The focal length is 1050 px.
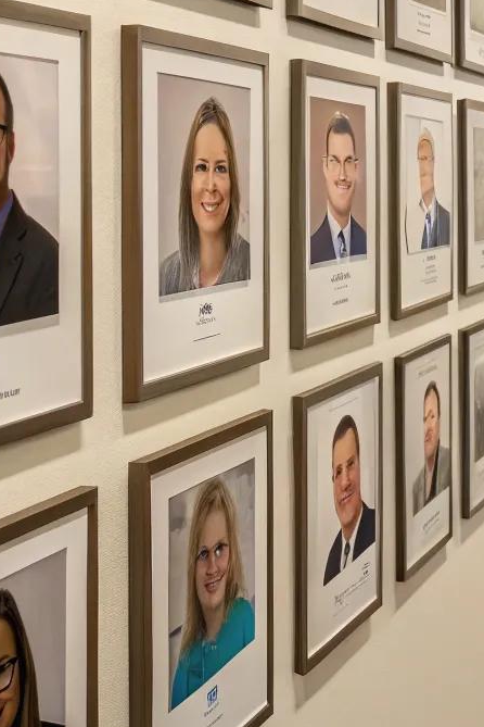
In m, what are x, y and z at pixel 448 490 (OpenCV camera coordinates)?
(0.35, 0.21, 1.78)

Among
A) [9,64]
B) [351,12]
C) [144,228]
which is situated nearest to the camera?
[9,64]

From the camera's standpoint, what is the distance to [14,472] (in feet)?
2.84

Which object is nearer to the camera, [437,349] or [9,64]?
[9,64]

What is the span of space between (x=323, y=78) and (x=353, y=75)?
0.29 feet

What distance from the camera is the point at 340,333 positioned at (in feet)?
4.46

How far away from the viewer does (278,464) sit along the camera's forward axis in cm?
126

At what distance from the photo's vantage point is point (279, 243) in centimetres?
123

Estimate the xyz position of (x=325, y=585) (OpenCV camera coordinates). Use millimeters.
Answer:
(107, 273, 1370)

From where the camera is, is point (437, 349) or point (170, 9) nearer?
point (170, 9)

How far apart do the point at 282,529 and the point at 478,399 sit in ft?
2.36

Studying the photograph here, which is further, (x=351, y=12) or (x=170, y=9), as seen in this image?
(x=351, y=12)

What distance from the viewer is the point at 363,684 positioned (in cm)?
152

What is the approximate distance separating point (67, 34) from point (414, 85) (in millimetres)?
826

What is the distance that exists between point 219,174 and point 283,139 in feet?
0.57

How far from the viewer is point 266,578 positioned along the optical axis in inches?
48.5

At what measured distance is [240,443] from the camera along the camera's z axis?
115cm

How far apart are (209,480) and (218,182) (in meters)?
0.30

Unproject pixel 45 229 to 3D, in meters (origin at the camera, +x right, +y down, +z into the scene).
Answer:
(-0.16, -0.11, 0.85)

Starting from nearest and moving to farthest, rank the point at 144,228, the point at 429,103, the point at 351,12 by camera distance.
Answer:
the point at 144,228
the point at 351,12
the point at 429,103

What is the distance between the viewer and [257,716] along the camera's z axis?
1232 mm

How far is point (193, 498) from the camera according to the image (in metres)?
1.08

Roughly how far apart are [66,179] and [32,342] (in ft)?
0.45
